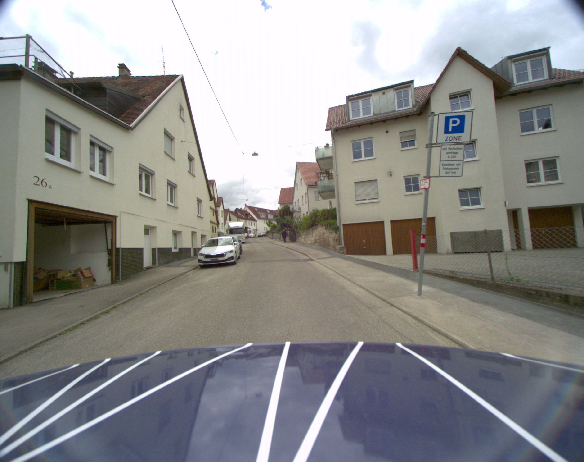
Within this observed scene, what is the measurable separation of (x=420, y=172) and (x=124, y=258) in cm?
1569

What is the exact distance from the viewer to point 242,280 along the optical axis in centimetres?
756

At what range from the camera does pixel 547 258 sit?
784 centimetres

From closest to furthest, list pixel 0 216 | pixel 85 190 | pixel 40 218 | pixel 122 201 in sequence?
1. pixel 0 216
2. pixel 40 218
3. pixel 85 190
4. pixel 122 201

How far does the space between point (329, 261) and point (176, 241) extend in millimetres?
9438

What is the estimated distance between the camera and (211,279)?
7.99m

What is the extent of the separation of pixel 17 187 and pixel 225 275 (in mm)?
6018

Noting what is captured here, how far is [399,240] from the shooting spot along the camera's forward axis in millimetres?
13236

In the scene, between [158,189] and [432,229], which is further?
[432,229]

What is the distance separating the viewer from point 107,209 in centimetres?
788

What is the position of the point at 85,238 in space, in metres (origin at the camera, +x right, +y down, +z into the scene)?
(-8.04, 0.30, 8.24)

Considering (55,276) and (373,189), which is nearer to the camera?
(55,276)

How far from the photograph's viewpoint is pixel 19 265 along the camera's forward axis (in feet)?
16.7

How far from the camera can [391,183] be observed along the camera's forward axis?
1334cm

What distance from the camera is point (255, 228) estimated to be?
75.4 metres

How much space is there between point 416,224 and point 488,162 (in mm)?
4462

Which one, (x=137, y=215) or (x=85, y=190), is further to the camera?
(x=137, y=215)

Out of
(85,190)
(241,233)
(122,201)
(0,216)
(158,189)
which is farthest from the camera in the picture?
(241,233)

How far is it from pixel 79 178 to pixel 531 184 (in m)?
20.0

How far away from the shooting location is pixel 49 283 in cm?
727

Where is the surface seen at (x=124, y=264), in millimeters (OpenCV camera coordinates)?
(-6689, 1327, 8477)

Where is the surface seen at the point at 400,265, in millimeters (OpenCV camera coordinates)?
(4262, 1350, 8556)

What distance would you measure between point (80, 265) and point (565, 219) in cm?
2332
